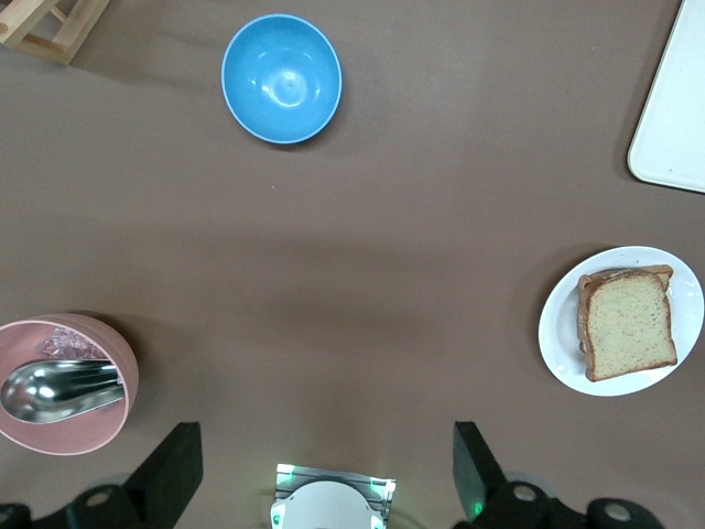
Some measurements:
<question>i need the depth for pixel x=42, y=270
Answer in a sentence.</question>
<answer>In this image, the depth of pixel x=42, y=270 is roughly 597 mm.</answer>
<question>i need the depth for pixel x=513, y=141
Answer in a sentence.</question>
<answer>In this image, the depth of pixel x=513, y=141 is roughly 545 mm.</answer>
<question>i need the depth for pixel x=377, y=408
Answer in a sentence.</question>
<answer>In this image, the depth of pixel x=377, y=408 is roughly 657 mm.</answer>
<question>i need the depth for pixel x=581, y=219
Answer in a sentence.</question>
<answer>In this image, the depth of pixel x=581, y=219 is roughly 573 mm.</answer>
<question>i need the depth for pixel x=438, y=435
Answer in a sentence.</question>
<answer>In this image, the depth of pixel x=438, y=435 is roughly 671 mm.</answer>
<question>i need the depth for pixel x=628, y=65
Answer in a sentence.</question>
<answer>In this image, the depth of pixel x=628, y=65 is roughly 519 mm.</answer>
<question>i need the depth for pixel x=505, y=444
Answer in a sentence.</question>
<answer>The depth of pixel x=505, y=444 is 675 mm.</answer>
